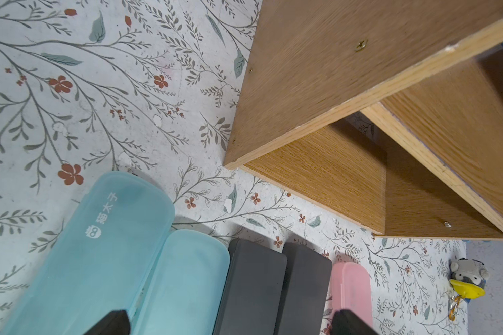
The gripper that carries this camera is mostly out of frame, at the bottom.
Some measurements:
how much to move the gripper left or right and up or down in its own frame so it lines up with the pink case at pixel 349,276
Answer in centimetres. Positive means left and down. -17.4, 17.5
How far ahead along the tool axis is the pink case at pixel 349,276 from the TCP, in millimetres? 193
